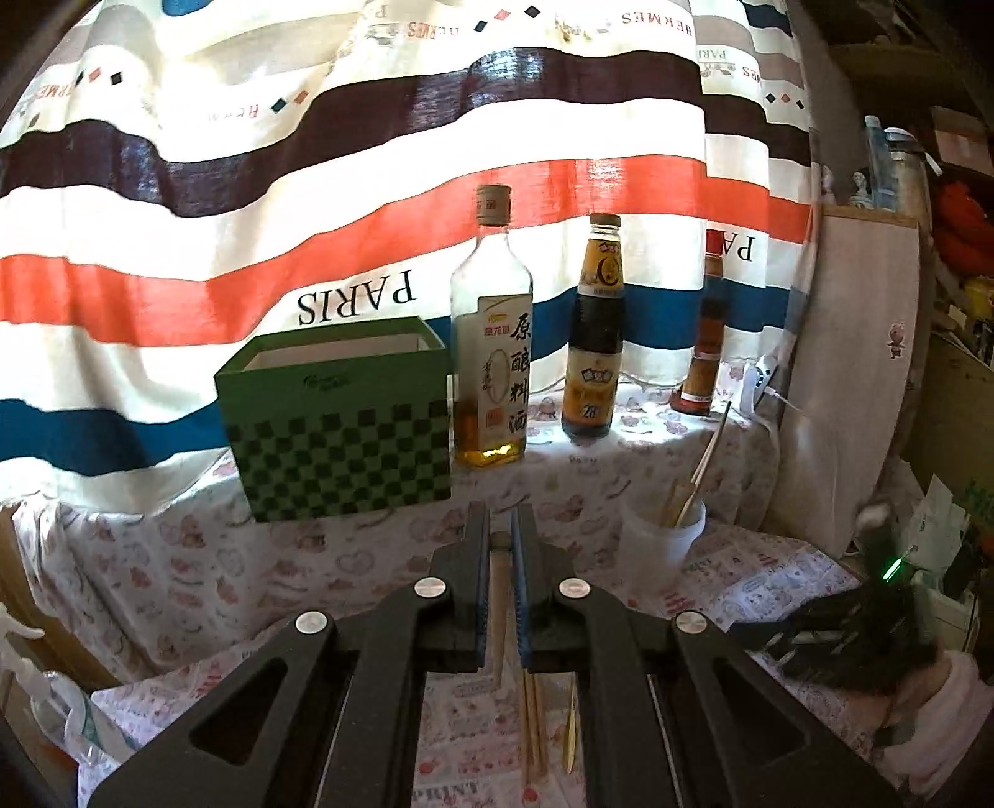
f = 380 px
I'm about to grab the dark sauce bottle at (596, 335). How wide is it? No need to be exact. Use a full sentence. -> To fit around the dark sauce bottle at (596, 335), the fingers should spread 5 cm.
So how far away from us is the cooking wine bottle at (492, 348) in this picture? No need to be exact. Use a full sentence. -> The z-distance from the camera to the cooking wine bottle at (492, 348) is 32 cm.
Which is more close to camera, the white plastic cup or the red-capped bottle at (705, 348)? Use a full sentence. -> Of the white plastic cup and the red-capped bottle at (705, 348), the lower depth value goes to the white plastic cup.
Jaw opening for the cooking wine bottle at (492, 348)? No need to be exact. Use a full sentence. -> A grasp on the cooking wine bottle at (492, 348) requires a jaw opening of about 7 cm.
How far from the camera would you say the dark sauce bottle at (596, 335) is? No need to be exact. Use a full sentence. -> The photo places the dark sauce bottle at (596, 335) at a depth of 38 cm.
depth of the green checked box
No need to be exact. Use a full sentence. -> In this image, the depth of the green checked box is roughly 26 cm.
